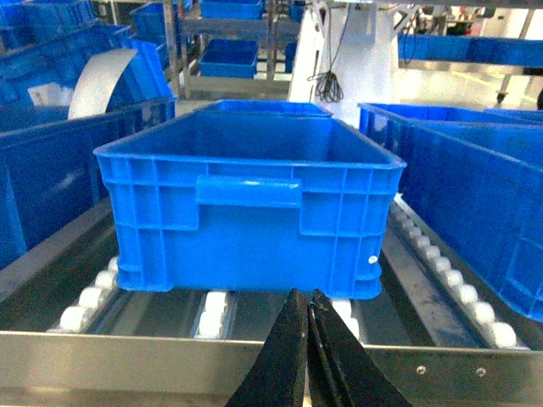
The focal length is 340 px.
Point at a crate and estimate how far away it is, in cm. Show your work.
Position in the image: (236, 201)
Edge pixels: (111, 198), (387, 208)
Size in the image = sqrt((387 - 111)^2 + (208 - 198)^2) = 276 px
True size: about 29.2 cm
Distance = focal length * true size / size in the image = 340 * 29.2 / 276 = 36.0 cm
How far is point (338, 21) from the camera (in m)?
1.422
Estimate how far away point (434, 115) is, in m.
1.135
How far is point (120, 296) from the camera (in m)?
0.435
